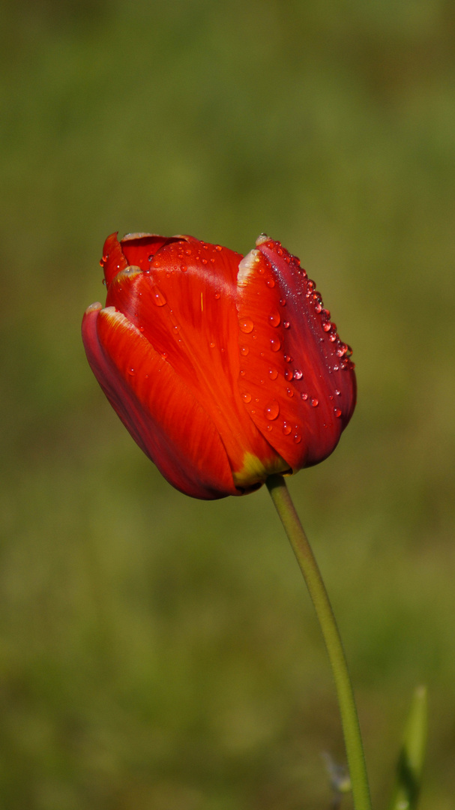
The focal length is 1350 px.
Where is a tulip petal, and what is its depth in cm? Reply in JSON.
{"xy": [199, 340], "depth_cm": 28.3}
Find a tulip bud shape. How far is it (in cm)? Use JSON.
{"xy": [219, 360], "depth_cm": 28.5}
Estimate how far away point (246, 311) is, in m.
0.280
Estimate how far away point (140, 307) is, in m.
0.280
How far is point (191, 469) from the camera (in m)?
0.282
